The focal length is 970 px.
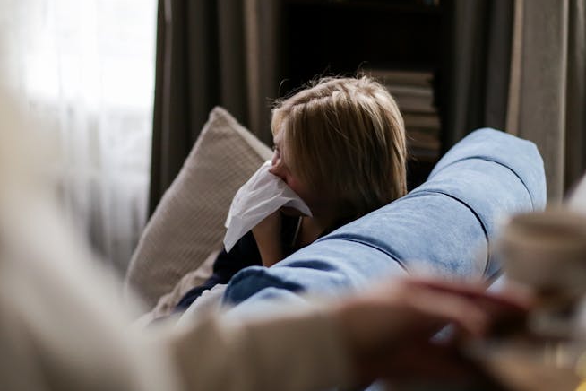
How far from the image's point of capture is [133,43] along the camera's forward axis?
3379 millimetres

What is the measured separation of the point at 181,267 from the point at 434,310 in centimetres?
177

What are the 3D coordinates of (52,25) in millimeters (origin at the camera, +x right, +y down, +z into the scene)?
(-846, -597, 3373)

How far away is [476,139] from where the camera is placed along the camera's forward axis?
2.09m

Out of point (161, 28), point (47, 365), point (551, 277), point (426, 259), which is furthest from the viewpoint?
point (161, 28)

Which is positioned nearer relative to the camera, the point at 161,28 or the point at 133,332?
the point at 133,332

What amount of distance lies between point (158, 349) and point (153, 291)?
6.12ft

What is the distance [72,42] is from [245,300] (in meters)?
2.37

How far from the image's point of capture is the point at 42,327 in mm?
618

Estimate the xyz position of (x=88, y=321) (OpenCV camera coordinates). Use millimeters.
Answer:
(-135, 83, 636)

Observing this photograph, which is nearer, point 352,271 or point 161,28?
point 352,271

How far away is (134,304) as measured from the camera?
2508mm

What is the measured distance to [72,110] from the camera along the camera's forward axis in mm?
3438

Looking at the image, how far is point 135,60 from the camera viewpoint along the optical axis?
11.1ft

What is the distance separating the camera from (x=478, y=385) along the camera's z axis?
785 millimetres

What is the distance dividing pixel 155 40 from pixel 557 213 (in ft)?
8.33

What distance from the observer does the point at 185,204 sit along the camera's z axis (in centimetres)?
252

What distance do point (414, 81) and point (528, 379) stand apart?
2116 millimetres

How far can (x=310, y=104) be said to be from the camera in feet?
6.68

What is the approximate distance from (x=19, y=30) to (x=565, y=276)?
49 cm

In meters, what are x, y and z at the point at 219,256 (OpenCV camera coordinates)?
(-0.17, 0.14, 2.28)

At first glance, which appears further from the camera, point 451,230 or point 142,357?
point 451,230

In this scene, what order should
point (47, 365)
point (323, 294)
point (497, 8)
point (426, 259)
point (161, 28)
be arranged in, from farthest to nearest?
point (161, 28) > point (497, 8) > point (426, 259) > point (323, 294) > point (47, 365)
